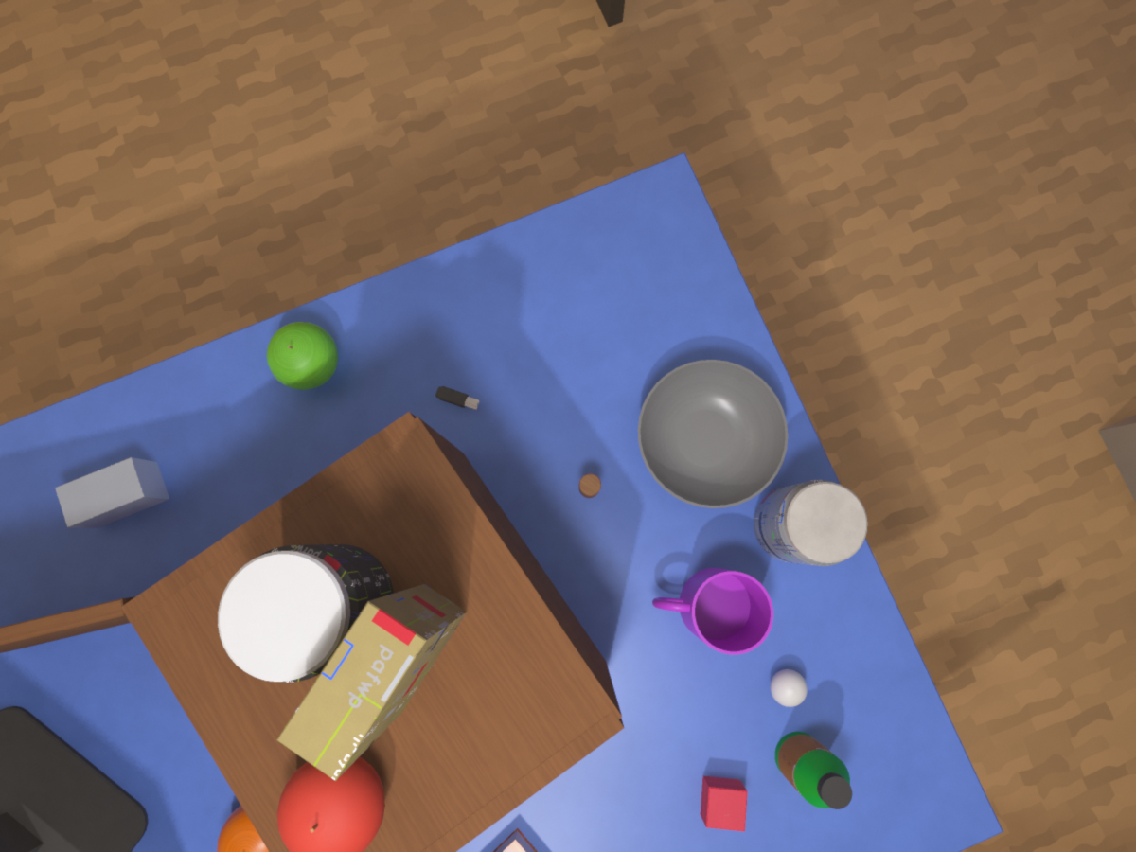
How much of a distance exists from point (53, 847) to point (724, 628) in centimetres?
78.4

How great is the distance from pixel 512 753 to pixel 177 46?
6.805ft

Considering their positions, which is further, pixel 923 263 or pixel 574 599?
pixel 923 263

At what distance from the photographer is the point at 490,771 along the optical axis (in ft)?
2.008

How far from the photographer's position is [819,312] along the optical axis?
6.176 ft

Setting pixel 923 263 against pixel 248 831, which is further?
pixel 923 263

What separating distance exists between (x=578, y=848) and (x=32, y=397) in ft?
5.626

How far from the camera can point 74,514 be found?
0.866 m

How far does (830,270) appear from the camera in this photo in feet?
6.226

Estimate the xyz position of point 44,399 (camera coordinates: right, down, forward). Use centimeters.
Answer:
(-124.8, -6.4, 185.9)

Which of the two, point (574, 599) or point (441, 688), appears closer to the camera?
point (441, 688)

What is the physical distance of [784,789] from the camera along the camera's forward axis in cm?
87.5

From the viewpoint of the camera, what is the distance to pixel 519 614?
2.064 ft

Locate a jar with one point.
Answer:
(296, 608)

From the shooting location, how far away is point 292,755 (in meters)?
0.614

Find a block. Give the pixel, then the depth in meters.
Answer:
[723, 804], 0.834 meters

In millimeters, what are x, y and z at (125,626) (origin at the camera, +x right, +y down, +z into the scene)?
(-513, 232, 904)

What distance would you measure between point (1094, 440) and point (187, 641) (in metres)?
1.968

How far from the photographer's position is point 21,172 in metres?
1.942
